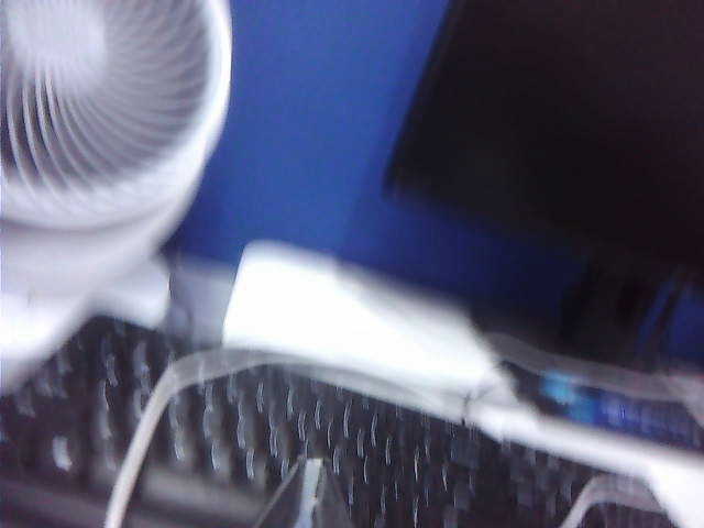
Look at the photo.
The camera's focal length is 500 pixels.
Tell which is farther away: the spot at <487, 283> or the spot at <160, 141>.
the spot at <487, 283>

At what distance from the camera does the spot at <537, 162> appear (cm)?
42.5 centimeters

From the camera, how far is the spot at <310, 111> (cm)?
53.9 centimeters

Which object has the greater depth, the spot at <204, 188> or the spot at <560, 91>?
the spot at <204, 188>

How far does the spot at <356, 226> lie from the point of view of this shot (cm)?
59.5 centimeters

